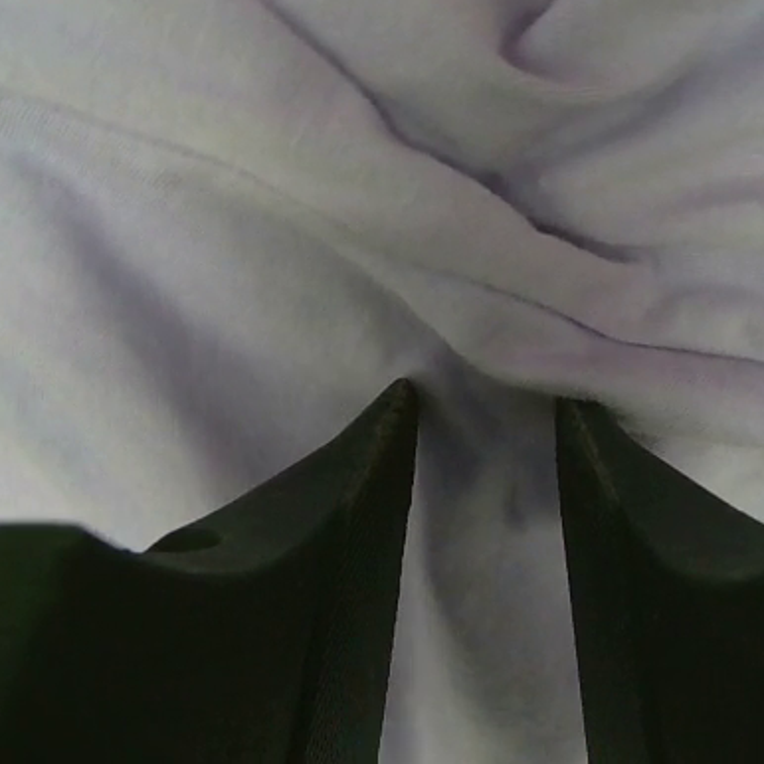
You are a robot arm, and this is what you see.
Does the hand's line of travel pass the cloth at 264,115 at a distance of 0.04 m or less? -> no
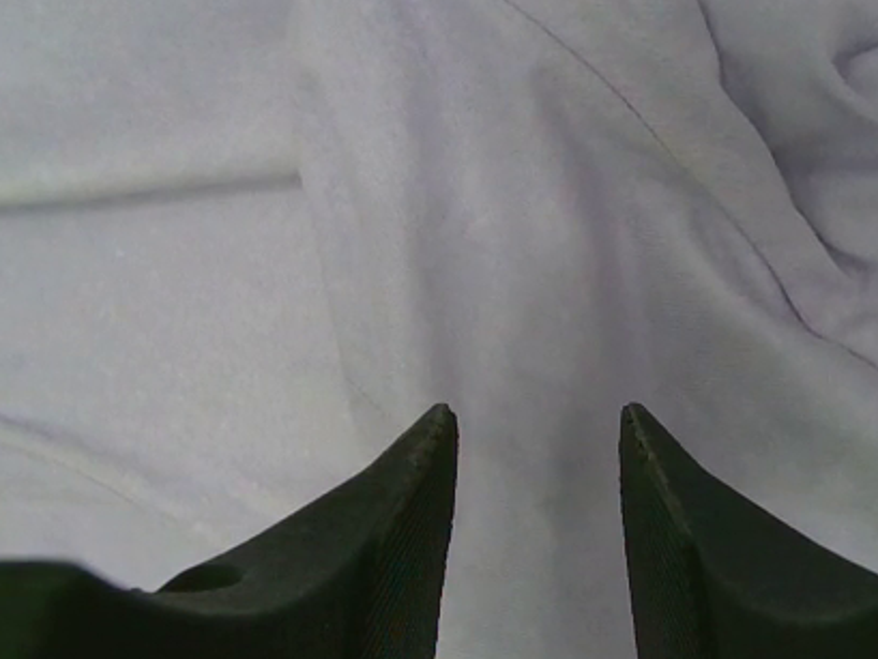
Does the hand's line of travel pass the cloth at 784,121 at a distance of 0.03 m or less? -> no
